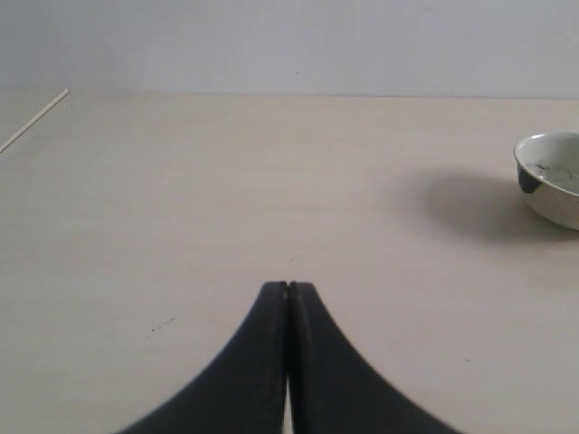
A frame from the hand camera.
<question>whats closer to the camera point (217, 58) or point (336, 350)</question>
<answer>point (336, 350)</answer>
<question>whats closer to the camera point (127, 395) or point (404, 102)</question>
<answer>point (127, 395)</answer>
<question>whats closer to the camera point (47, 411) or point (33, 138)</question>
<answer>point (47, 411)</answer>
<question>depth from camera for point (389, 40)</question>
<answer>around 612 millimeters</answer>
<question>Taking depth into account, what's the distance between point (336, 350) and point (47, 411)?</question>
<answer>around 267 millimeters</answer>
